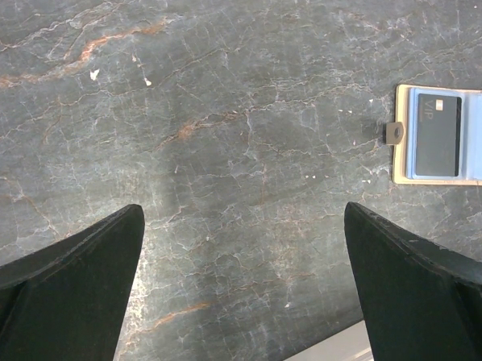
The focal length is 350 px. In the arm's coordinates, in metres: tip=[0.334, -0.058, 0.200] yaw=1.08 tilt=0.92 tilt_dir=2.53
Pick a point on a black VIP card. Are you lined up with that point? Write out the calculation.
Black VIP card: at (437, 139)
Where the gripper would land if lowered vertically: (214, 193)
Error right in the picture ≈ 0.235 m
Error up in the picture ≈ 0.055 m
Picture right, in the arm's axes = (cos(yaw), sin(yaw)) = (cos(1.08), sin(1.08)) = (0.471, 0.882)
Picture up, in the arm's axes = (-sin(yaw), cos(yaw)) = (-0.882, 0.471)
Move = error right × picture right + error up × picture up = 0.235 × (0.471, 0.882) + 0.055 × (-0.882, 0.471) = (0.062, 0.233) m
Goal = tip + move = (0.334, -0.058) + (0.062, 0.233) = (0.396, 0.175) m
Length of the move = √(0.062² + 0.233²) = 0.241 m
Lined up (within 0.02 m)? 0.241 ≥ 0.02, so no
